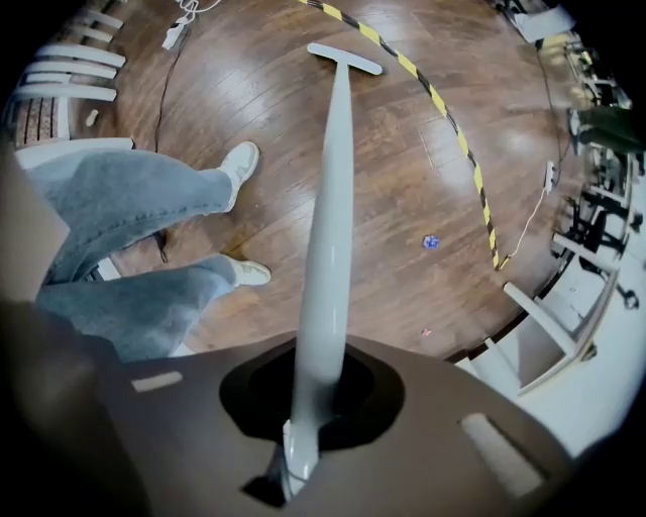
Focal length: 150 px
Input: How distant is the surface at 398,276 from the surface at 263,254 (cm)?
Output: 59.4
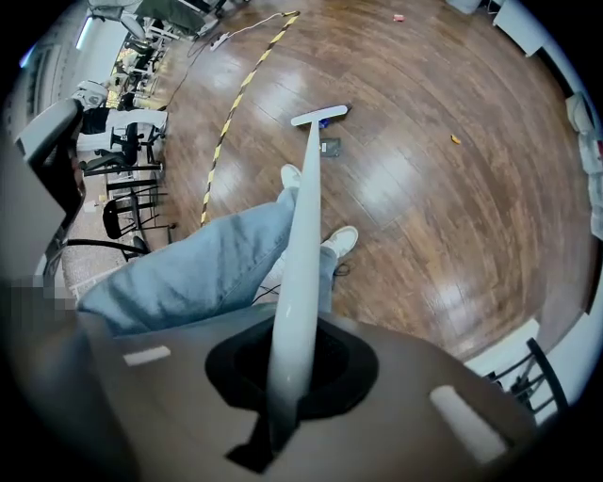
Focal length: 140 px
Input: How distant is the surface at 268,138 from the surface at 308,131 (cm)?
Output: 21.7
